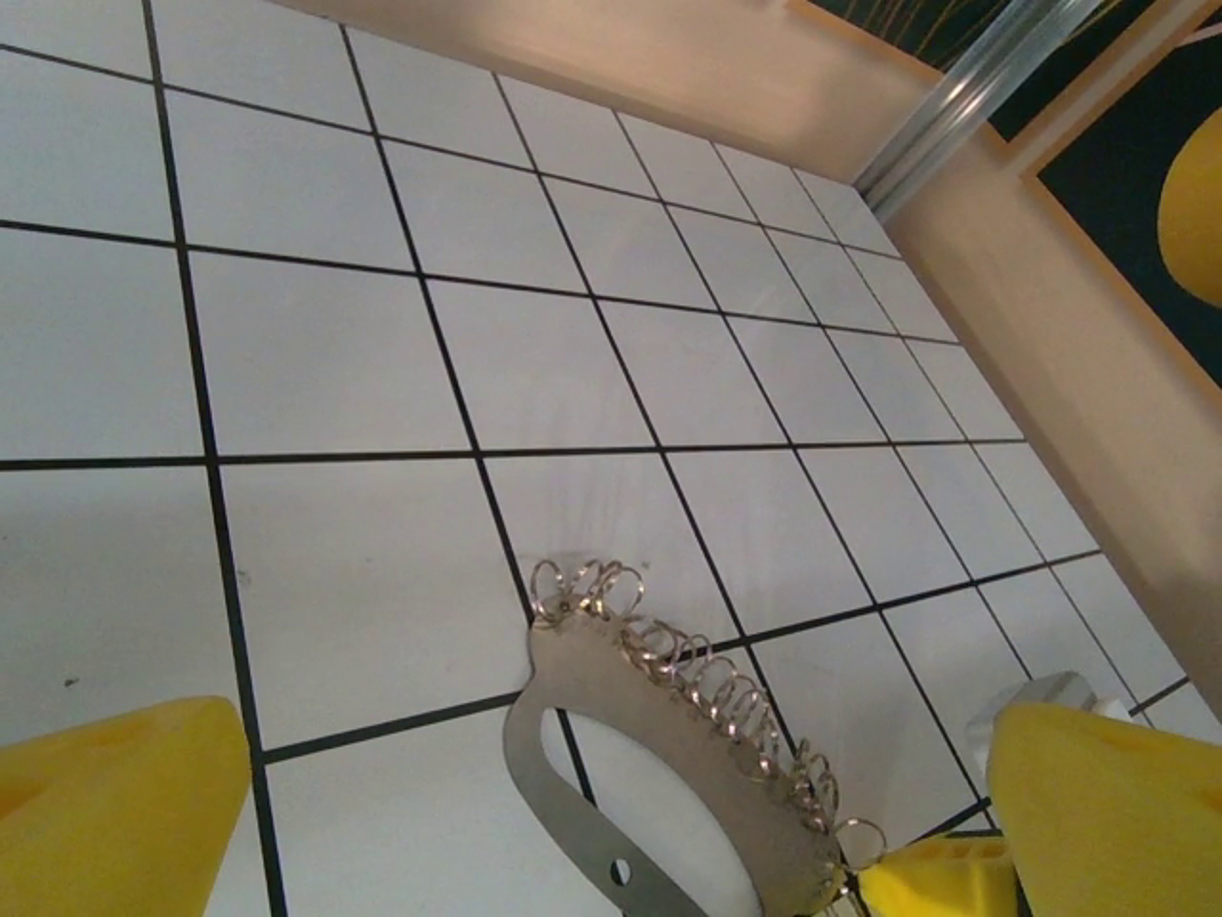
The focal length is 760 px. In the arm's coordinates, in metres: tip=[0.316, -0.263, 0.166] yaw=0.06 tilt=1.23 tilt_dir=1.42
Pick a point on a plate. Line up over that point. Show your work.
Plate: at (573, 736)
Spot straight below the gripper: below the image
Offset right in the image ≈ 0.074 m
Offset up in the image ≈ 0.066 m
Image right, in the arm's axes = (cos(yaw), sin(yaw)) = (cos(0.06), sin(0.06)) = (0.998, 0.060)
Image up, in the arm's axes = (-sin(yaw), cos(yaw)) = (-0.060, 0.998)
Move = offset right × image right + offset up × image up = 0.074 × (0.998, 0.060) + 0.066 × (-0.060, 0.998) = (0.070, 0.070) m
New position = tip + move = (0.316, -0.263) + (0.070, 0.070) = (0.386, -0.193) m
Length of the move = √(0.070² + 0.070²) = 0.099 m
Lined up before the move (within 0.02 m)? 0.099 ≥ 0.02, so no
